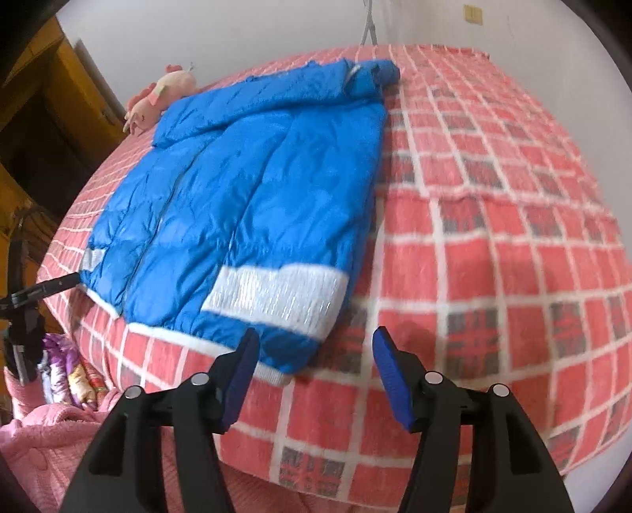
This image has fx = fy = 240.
Between the spot at pixel (x=160, y=283) and the spot at pixel (x=263, y=467), the nearer to the camera turns out to be the spot at pixel (x=263, y=467).
The distance between the camera and the spot at pixel (x=205, y=360) comes out to 16 cm.
In the comparison between the spot at pixel (x=201, y=434) and the spot at pixel (x=258, y=133), the closer to the camera is the spot at pixel (x=201, y=434).
Going straight from the spot at pixel (x=205, y=360) to the spot at pixel (x=201, y=434) covers 12 cm.
